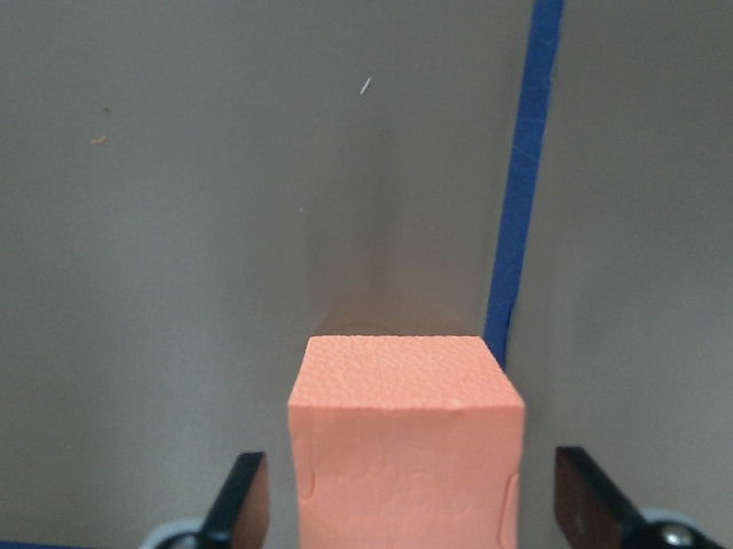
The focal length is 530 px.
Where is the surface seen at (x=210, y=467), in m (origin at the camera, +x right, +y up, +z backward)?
(-0.059, -0.071, -0.198)

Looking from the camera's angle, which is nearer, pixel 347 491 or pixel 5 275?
pixel 347 491

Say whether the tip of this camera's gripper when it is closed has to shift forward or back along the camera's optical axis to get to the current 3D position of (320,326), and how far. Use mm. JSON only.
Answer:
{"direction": "forward", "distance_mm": 28}

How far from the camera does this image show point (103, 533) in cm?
20.2

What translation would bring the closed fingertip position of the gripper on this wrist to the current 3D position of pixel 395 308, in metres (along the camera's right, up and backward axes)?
(-0.002, 0.046, -0.027)

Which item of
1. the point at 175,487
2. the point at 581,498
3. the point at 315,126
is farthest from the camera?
the point at 175,487

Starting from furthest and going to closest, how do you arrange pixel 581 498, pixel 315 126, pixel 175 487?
pixel 175 487
pixel 315 126
pixel 581 498

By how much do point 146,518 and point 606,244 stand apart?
0.197m

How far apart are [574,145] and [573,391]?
0.088 meters

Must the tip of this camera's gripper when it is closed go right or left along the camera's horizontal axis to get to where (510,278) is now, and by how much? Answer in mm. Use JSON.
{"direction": "right", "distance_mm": 37}

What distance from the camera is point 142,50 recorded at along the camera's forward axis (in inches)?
6.74

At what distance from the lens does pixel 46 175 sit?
178mm

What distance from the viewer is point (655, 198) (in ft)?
0.595

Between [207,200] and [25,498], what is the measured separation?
13.4cm

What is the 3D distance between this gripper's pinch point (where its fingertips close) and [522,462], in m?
0.060

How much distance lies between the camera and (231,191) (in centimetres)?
18.0

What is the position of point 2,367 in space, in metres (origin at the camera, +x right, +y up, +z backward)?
(-0.131, -0.033, -0.190)

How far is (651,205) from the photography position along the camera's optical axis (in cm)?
18.2

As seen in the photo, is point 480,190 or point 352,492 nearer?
point 352,492

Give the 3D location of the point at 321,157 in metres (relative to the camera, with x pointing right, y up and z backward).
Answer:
(-0.016, 0.040, -0.178)

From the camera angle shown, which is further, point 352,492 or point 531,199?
point 531,199

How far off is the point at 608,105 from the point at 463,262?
0.070 meters

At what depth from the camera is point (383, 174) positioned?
0.179 meters

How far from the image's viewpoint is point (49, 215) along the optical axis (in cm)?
18.0

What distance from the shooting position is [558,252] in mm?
184

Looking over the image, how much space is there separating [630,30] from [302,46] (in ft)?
0.348

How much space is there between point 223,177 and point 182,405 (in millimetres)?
84
